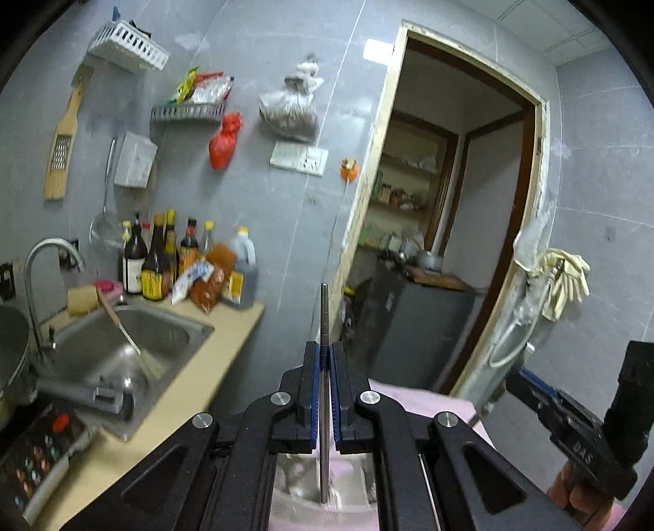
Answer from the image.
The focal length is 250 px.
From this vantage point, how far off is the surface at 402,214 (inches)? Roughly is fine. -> Approximately 79 in.
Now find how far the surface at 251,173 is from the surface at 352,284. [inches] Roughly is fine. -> My estimate is 59 in.
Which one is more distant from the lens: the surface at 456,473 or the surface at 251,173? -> The surface at 251,173 lies farther out.
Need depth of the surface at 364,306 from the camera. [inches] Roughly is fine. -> Somewhere near 67 in.
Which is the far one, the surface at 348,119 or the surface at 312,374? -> The surface at 348,119, by depth.
